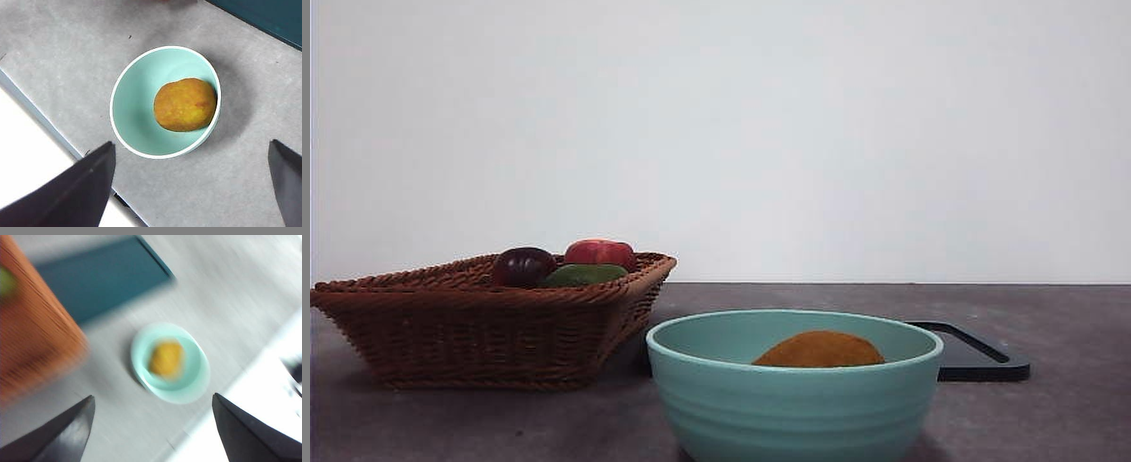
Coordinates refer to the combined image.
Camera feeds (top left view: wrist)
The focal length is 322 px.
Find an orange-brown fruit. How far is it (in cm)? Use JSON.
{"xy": [186, 106], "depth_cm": 32.6}
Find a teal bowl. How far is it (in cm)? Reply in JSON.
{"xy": [126, 111], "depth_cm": 35.7}
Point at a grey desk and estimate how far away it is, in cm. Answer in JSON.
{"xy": [62, 16], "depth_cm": 48.7}
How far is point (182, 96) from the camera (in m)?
0.330
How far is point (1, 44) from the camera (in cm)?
50.2
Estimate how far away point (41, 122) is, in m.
0.432
